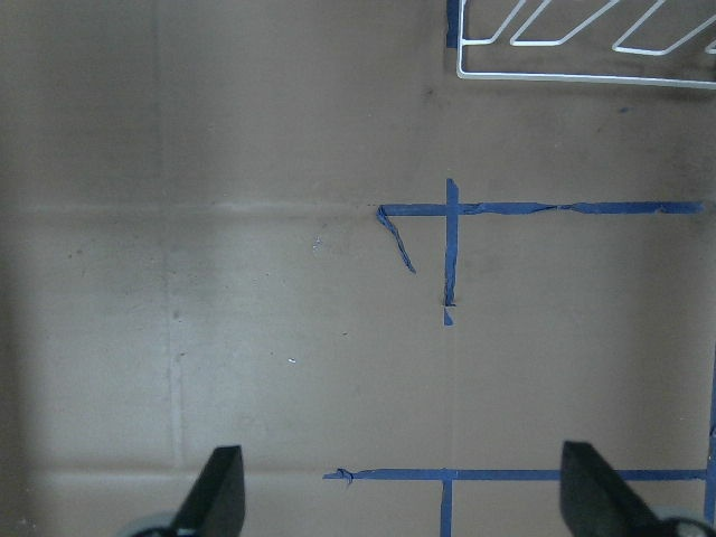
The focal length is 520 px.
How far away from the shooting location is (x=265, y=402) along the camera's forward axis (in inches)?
18.62

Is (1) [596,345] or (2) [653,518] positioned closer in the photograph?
(2) [653,518]

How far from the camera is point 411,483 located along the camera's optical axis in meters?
0.478

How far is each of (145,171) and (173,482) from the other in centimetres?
28.6

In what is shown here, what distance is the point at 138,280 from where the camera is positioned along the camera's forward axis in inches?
18.27

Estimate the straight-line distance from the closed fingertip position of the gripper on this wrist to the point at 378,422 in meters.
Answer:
0.323

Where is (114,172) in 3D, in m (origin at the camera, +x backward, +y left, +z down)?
(-0.455, 0.215, -0.084)

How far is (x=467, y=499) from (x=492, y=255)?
0.740 feet

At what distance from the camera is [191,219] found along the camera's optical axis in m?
0.457

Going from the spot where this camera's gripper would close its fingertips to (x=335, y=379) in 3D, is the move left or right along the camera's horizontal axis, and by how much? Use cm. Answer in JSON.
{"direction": "left", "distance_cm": 3.5}

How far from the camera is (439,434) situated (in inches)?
18.59

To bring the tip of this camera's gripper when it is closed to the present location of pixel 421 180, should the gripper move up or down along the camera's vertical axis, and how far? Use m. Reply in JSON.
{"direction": "up", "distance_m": 0.134}

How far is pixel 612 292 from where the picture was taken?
45.5 centimetres

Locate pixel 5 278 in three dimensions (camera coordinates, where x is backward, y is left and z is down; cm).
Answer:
(-46.7, 32.0, 0.9)

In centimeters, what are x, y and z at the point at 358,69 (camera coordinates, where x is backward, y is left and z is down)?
(-44.1, 0.2, -16.8)

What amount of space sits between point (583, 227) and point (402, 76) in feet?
0.665

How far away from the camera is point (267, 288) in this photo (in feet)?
1.517

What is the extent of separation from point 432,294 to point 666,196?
21.7cm

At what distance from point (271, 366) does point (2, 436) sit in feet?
0.864

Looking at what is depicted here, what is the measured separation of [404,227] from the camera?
45.4cm

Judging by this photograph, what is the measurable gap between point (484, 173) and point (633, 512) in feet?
1.202

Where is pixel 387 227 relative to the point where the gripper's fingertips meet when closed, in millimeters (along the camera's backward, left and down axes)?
(-294, -12, -93)

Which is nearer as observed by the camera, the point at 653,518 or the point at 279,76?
the point at 653,518

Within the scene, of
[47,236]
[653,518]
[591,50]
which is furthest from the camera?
[47,236]

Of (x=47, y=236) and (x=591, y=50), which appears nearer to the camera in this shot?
(x=591, y=50)

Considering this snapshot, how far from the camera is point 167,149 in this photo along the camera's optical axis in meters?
0.452

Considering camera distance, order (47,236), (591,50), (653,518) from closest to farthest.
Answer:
1. (653,518)
2. (591,50)
3. (47,236)
